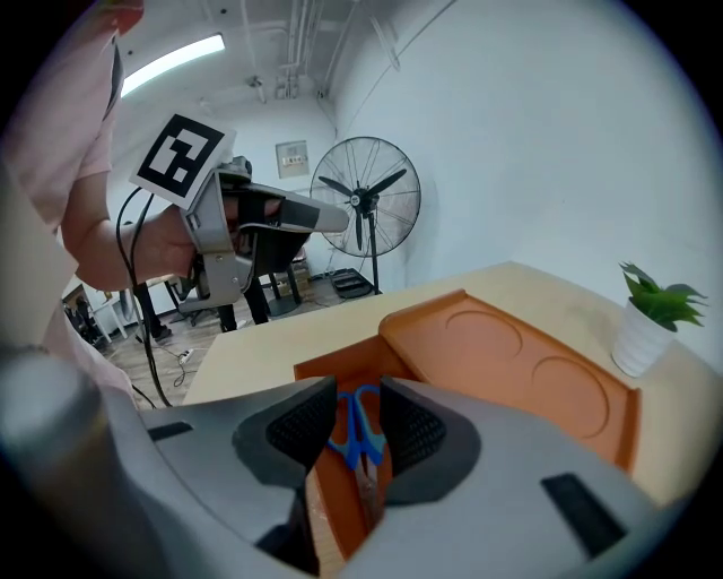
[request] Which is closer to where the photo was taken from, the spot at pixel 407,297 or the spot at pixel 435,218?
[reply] spot at pixel 407,297
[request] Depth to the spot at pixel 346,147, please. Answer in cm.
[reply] 83.0
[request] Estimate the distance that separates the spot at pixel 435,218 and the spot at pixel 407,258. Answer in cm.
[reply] 39.8
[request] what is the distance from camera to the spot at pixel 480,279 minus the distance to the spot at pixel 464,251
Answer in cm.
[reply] -33.1
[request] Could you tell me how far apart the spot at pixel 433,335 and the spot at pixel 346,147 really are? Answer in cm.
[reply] 113.4
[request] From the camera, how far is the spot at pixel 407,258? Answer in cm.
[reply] 123.4
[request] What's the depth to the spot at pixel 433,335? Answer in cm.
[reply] 15.5
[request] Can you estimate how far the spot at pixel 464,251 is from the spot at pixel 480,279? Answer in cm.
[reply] 40.7
